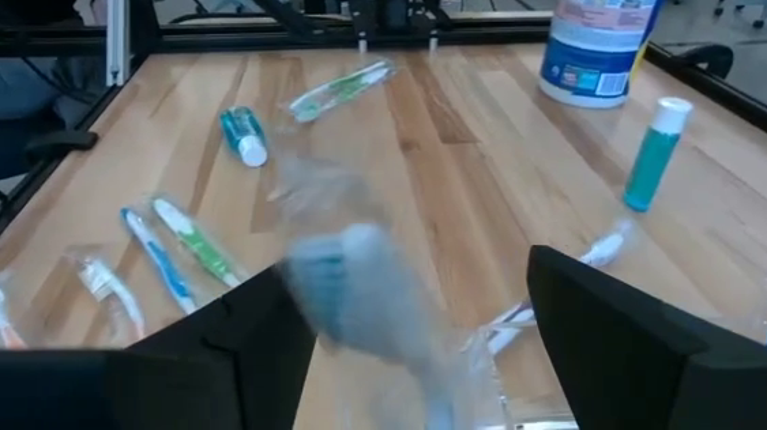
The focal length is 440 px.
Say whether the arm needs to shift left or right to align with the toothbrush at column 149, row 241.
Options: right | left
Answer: left
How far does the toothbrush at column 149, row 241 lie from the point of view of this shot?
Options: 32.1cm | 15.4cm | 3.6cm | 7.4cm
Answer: 32.1cm
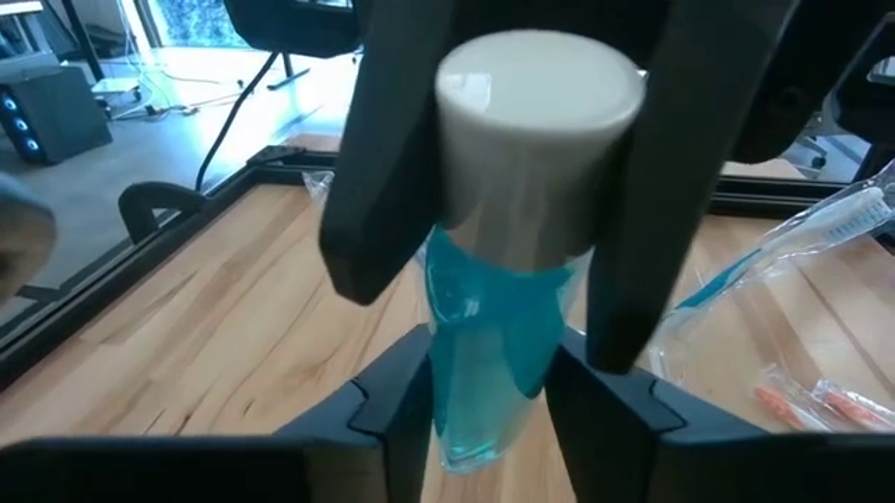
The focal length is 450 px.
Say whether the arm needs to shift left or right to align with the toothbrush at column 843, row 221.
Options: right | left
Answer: right
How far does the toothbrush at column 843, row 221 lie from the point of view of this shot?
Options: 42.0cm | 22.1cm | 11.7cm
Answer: 22.1cm
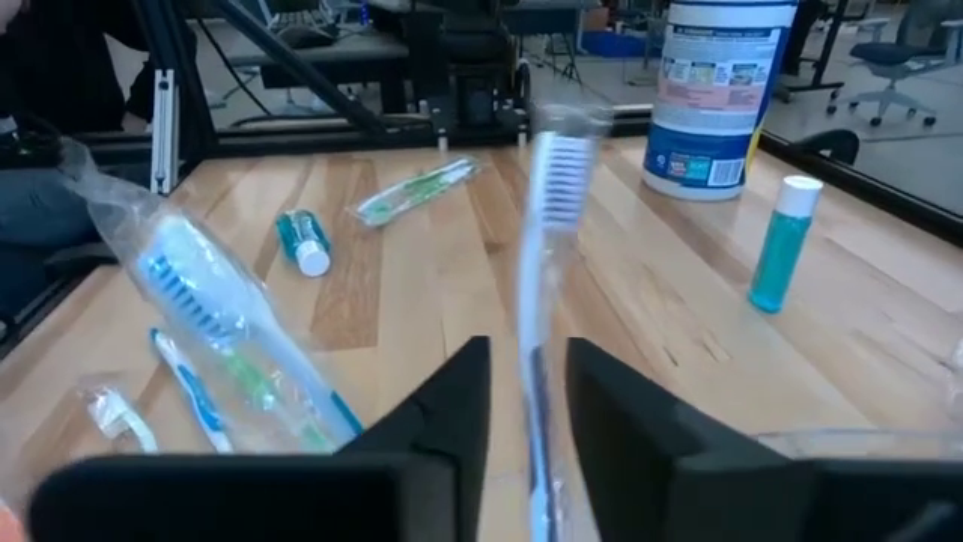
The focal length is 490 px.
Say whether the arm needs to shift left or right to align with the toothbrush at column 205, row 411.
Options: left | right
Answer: left
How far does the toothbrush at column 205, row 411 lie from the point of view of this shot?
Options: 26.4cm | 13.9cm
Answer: 26.4cm
